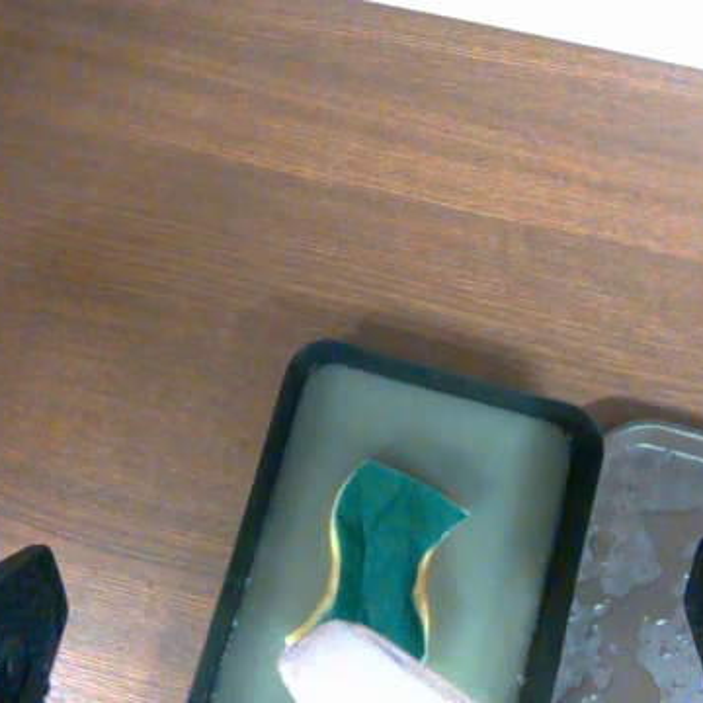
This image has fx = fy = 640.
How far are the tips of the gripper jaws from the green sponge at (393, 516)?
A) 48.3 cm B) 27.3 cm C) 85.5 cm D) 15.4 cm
B
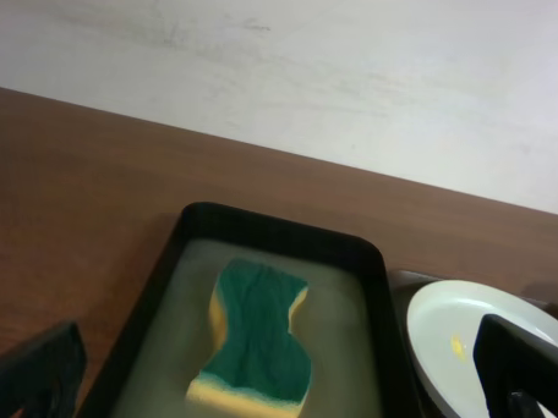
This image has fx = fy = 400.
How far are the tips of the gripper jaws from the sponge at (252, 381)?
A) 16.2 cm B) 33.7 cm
A
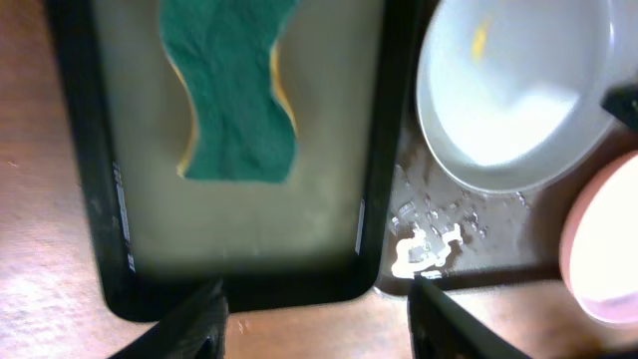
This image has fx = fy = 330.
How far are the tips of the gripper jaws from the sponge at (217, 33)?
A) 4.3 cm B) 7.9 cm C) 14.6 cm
C
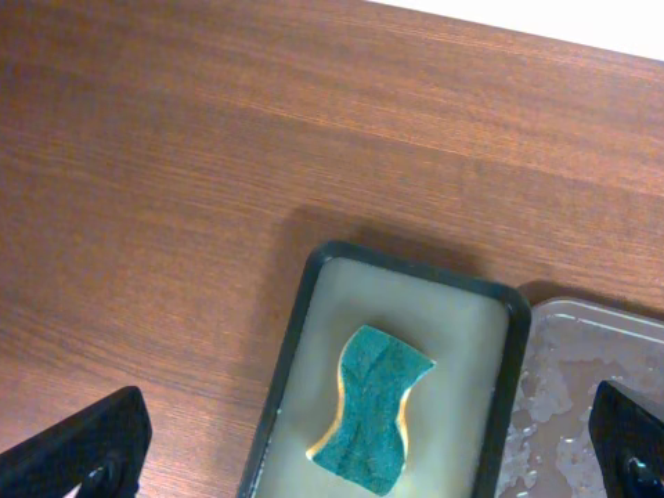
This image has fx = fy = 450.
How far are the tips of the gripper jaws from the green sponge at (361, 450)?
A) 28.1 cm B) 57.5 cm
A
